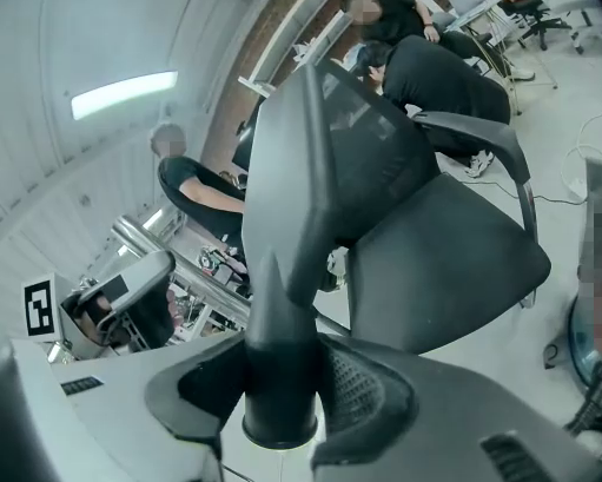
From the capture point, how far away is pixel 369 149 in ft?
1.691

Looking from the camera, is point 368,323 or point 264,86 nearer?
point 368,323

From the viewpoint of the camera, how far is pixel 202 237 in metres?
5.073

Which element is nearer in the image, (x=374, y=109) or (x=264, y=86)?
(x=374, y=109)

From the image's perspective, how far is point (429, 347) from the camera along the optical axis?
29.8 centimetres

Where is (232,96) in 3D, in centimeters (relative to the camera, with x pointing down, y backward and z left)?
(-245.7, -239.9, 108.9)

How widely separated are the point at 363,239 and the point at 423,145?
392 millimetres

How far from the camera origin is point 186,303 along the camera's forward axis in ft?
4.754

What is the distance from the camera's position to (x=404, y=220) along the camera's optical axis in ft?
1.834

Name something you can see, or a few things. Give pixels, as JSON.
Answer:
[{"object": "nozzle", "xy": [286, 236]}]

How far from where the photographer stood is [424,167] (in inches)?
19.16

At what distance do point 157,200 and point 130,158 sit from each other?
163.8 cm

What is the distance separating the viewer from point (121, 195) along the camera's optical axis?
2.078m

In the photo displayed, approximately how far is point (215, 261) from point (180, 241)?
139.20 inches

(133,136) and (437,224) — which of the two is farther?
(133,136)

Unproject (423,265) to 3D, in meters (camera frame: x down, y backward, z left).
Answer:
(0.062, -0.418, -0.318)

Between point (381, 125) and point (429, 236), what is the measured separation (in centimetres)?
34.5

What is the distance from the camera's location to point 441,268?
0.371m
